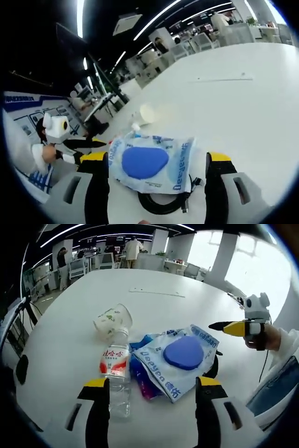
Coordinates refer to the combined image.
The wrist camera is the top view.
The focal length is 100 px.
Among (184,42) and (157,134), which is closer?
(157,134)

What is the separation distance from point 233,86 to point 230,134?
17.3 centimetres

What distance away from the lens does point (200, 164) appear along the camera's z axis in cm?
14.3

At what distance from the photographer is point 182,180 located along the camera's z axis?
0.346 ft

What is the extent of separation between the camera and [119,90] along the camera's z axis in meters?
0.79

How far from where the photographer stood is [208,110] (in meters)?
0.23

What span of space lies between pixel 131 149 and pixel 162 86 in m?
0.44

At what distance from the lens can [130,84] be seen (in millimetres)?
2101

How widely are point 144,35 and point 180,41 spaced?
8.692ft

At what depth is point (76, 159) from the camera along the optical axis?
0.14 meters

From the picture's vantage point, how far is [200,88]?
0.33 meters

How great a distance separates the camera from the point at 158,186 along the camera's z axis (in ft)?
0.39

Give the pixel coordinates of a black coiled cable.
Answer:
(161, 203)

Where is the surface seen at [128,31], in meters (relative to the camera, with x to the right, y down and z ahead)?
(-1.110, -3.353, 3.159)

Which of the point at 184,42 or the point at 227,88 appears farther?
the point at 184,42

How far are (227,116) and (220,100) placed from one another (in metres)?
0.06

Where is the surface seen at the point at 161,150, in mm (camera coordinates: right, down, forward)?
(13, 82, 183)

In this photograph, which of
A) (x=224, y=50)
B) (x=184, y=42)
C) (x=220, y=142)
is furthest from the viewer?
(x=184, y=42)
